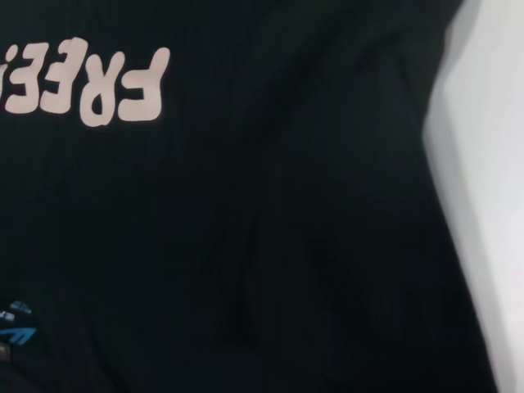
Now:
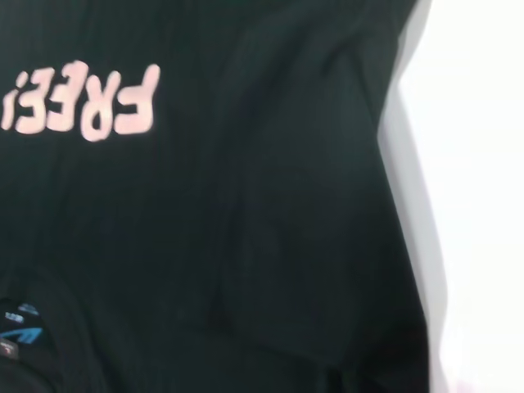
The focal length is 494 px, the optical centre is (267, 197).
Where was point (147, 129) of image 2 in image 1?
[155, 117]
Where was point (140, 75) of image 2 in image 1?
[148, 59]
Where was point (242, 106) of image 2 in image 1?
[265, 99]
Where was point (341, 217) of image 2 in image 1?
[377, 229]
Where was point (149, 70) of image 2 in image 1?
[158, 54]
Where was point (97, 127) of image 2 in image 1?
[98, 111]
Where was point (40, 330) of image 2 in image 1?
[34, 330]
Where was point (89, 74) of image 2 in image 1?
[89, 52]
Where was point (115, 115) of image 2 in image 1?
[118, 99]
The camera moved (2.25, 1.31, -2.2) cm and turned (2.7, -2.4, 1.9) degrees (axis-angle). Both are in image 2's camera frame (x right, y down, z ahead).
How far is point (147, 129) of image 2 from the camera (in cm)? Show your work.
Match in image 1: (155, 117)
Lens distortion: small
With the camera's turn undone = (155, 117) rotated by (-2.7, 2.4, -1.9) degrees = (175, 145)
Shift in x = 175 - 147 = 28 px
Pixels from centre = 175 - 267 = -92 px
Depth = (focal length * move right - pixels from centre * move ahead) / shift = (494 * 2.25 - (-92) * (-2.2)) / 28 = (1111.5 - 202.4) / 28 = 909.1 / 28 = 32.5 cm
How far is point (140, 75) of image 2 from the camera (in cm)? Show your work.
Match in image 1: (148, 59)
Lens distortion: small
With the camera's turn undone = (148, 59) rotated by (-2.7, 2.4, -1.9) degrees = (167, 89)
Shift in x = 167 - 140 = 27 px
Pixels from centre = 167 - 267 = -100 px
Depth = (focal length * move right - pixels from centre * move ahead) / shift = (494 * 2.25 - (-100) * (-2.2)) / 27 = (1111.5 - 220) / 27 = 891.5 / 27 = 33.0 cm
